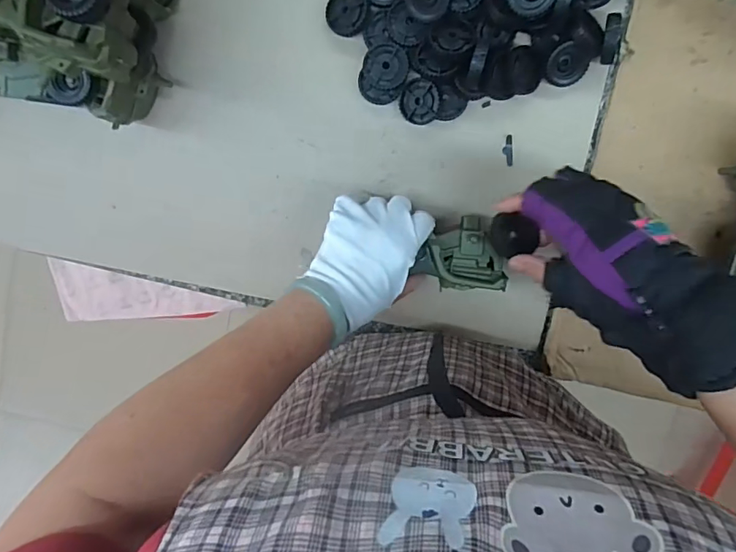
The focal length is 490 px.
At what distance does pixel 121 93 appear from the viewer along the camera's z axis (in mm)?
446

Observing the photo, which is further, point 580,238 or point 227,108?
point 227,108

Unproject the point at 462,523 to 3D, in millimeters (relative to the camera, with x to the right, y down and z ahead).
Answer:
(33, 86, 178)

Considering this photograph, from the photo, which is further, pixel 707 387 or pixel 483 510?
pixel 707 387

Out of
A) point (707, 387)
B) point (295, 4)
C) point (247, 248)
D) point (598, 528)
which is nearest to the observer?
point (598, 528)

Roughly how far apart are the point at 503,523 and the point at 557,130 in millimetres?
413

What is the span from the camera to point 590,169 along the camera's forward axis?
1.600 feet

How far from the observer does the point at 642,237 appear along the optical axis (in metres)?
0.33

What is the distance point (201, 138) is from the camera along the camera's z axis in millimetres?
519

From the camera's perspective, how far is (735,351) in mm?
294

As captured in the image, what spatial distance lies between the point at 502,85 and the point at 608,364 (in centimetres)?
31.4

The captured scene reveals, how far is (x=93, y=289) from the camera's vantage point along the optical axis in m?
0.82

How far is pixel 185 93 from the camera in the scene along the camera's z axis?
505 mm

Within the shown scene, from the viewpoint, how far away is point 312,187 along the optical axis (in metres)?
0.52

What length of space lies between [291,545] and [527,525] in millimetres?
83

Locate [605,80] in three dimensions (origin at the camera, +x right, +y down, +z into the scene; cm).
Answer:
(23.7, -19.6, 47.4)

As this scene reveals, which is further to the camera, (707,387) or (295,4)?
(295,4)

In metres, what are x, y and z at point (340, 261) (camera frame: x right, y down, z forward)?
(-0.024, -0.014, 0.423)

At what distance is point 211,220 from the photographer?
53.8 centimetres

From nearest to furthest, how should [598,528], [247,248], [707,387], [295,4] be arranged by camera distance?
[598,528] < [707,387] < [295,4] < [247,248]

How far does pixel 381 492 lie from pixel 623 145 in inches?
17.25

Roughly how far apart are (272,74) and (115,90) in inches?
5.81

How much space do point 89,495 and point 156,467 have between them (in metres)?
0.03
